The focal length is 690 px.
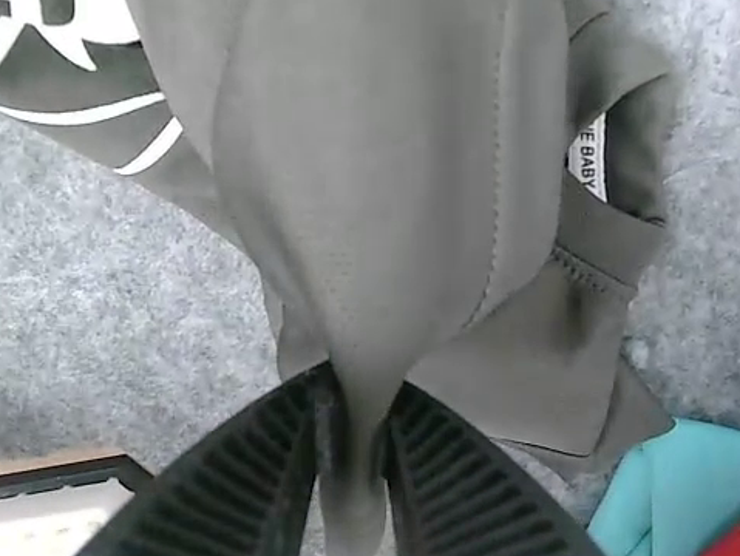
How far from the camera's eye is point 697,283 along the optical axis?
211 mm

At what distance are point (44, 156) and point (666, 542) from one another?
219 mm

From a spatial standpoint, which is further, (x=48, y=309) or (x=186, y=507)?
(x=48, y=309)

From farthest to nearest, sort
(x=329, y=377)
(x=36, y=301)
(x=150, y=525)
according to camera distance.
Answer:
(x=36, y=301), (x=329, y=377), (x=150, y=525)

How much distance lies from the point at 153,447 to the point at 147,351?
0.116ft

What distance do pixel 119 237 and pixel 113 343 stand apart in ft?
0.12

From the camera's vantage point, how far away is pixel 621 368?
21.5 cm

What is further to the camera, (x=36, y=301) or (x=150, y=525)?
(x=36, y=301)

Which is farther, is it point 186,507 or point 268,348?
point 268,348

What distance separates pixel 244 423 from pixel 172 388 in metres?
0.13

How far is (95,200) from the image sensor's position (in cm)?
20.3

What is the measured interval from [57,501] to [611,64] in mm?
214

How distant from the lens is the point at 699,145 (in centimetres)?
19.5

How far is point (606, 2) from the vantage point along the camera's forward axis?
0.591ft

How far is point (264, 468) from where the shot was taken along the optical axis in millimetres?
101

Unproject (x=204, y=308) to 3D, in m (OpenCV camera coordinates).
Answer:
(-0.050, 0.009, 0.216)

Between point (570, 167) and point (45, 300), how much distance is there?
161 mm

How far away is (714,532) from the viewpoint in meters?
0.21

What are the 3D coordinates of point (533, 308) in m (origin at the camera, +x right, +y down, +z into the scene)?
(0.046, 0.009, 0.195)

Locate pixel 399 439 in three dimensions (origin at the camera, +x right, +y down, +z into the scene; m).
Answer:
(0.005, 0.026, 0.113)

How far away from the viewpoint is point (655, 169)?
0.634 ft

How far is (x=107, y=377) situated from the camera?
22.5cm

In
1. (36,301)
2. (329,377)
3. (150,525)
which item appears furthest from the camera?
(36,301)
